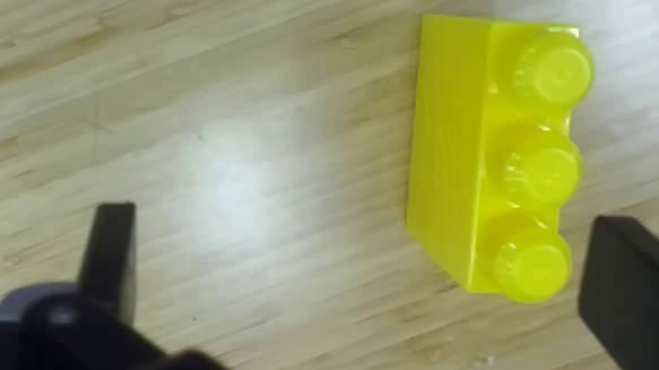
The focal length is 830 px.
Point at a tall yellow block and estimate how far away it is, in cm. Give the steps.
Position in the image: (505, 70)
Opposite edges: (487, 292), (510, 22)
Size in the image = sqrt((510 - 487)^2 + (292 - 22)^2) = 271 px
True size: about 9.4 cm
Depth = focal length * true size / size in the image = 830 * 9.4 / 271 = 28.8 cm
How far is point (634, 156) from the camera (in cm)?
36.6
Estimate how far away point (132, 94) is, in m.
0.356
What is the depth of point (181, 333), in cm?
37.7
